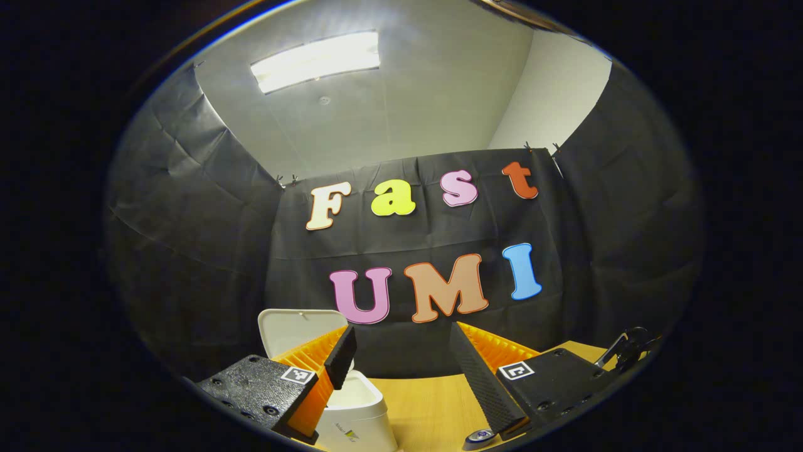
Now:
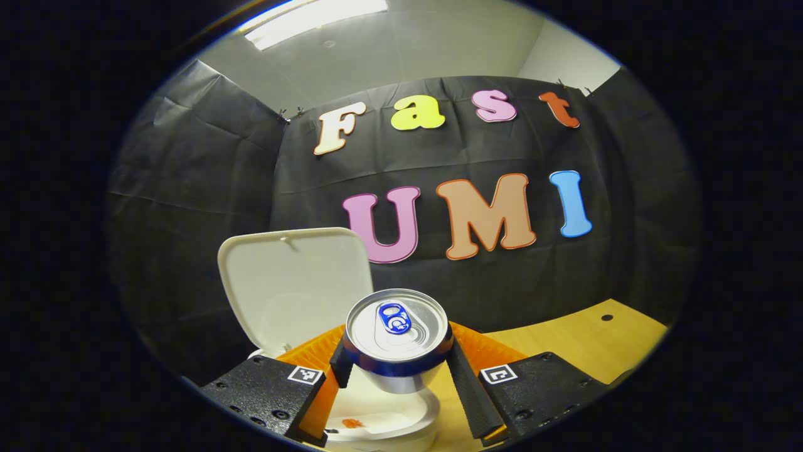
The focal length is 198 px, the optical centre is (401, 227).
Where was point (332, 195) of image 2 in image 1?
[320, 267]
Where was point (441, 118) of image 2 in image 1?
[413, 205]
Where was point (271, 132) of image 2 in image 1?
[269, 197]
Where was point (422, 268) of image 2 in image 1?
[393, 328]
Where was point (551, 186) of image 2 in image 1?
[504, 260]
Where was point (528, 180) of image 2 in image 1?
[481, 258]
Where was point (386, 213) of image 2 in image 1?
[364, 287]
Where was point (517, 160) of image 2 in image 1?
[473, 241]
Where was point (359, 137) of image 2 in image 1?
[344, 219]
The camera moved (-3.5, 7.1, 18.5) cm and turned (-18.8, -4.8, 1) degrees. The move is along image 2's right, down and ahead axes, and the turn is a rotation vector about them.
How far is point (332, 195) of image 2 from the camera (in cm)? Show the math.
Same point in image 1: (320, 267)
Lens distortion: too large to triangulate
Estimated depth: about 77.3 cm
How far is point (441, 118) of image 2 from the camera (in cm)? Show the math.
Same point in image 1: (413, 205)
Lens distortion: too large to triangulate
Estimated depth: about 69.3 cm
